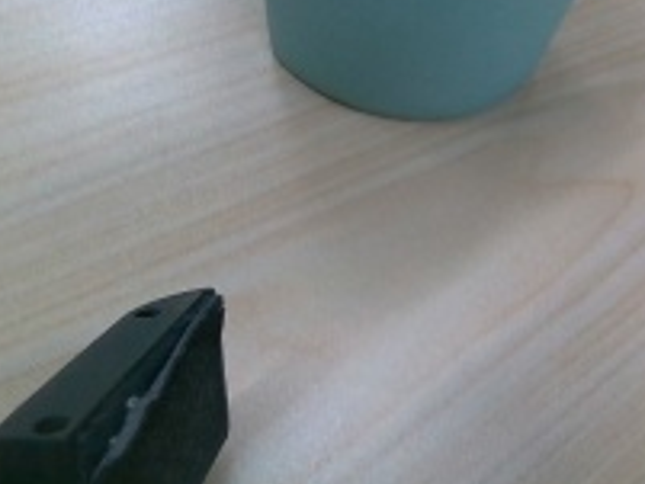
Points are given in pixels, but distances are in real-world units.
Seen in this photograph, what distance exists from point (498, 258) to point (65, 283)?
8.1 centimetres

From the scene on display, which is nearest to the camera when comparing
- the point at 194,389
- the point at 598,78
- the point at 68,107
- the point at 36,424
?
the point at 36,424

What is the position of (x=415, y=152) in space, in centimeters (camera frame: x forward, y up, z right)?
(15.3, 2.0, 2.1)

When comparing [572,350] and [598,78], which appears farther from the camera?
[598,78]

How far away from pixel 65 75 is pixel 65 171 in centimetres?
2.6

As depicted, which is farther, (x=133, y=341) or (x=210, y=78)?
(x=210, y=78)

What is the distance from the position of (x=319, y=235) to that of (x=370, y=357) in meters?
0.028

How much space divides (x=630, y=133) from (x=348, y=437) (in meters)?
0.103

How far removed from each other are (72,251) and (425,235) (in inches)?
2.59

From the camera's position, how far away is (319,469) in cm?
11.3

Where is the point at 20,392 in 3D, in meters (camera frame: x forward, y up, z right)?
(0.118, -0.024, -0.047)

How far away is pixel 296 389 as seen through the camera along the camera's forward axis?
0.396ft

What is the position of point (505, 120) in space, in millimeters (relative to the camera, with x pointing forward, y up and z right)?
(161, 29, 43)

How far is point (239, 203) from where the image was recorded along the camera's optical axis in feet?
0.465

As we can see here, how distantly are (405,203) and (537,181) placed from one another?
0.032 meters

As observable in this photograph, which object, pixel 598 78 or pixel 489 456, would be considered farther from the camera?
pixel 598 78

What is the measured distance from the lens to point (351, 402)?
0.120 meters

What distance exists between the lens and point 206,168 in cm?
14.6

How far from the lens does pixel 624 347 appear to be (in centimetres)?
12.9

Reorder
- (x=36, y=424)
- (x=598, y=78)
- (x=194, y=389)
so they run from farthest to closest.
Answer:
1. (x=598, y=78)
2. (x=194, y=389)
3. (x=36, y=424)

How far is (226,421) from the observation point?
0.377 ft

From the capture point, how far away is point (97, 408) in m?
0.069

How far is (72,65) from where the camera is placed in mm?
159
